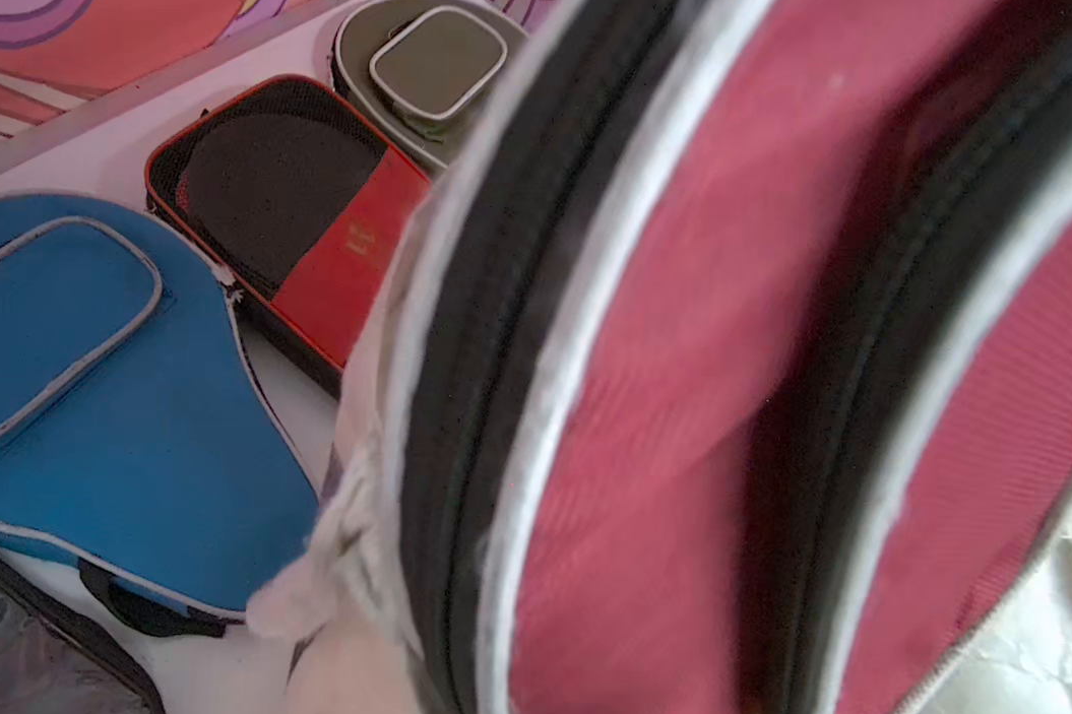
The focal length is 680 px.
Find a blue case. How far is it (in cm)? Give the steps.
Location: (38, 384)
Edge pixels: (3, 546), (177, 234)
Size in the image = √((177 - 3)² + (546 - 234)²) = 357 px
True size ≈ 19.7 cm
Distance = focal length × true size / size in the image = 680 × 19.7 / 357 = 37.5 cm
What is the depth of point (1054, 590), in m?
0.26
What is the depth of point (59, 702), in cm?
32.6
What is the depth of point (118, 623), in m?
0.36
